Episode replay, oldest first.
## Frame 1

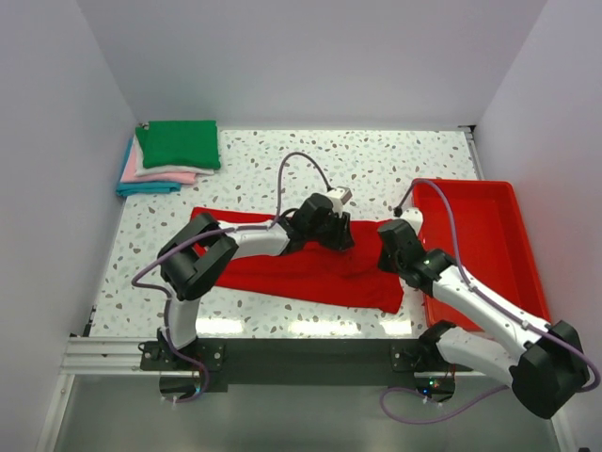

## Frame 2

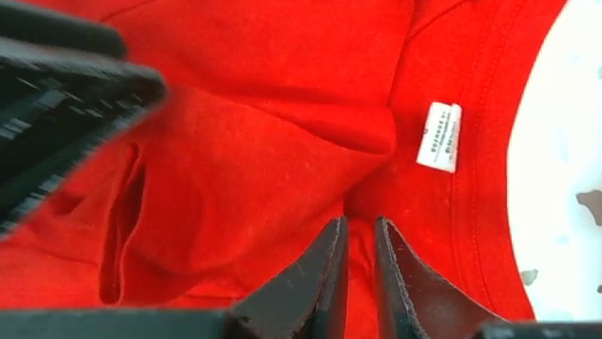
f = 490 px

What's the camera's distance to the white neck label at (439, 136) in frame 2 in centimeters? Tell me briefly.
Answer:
Looks like 19.3 centimetres.
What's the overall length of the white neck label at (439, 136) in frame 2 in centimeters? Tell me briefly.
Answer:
I'd put the white neck label at (439, 136) in frame 2 at 2.6 centimetres.
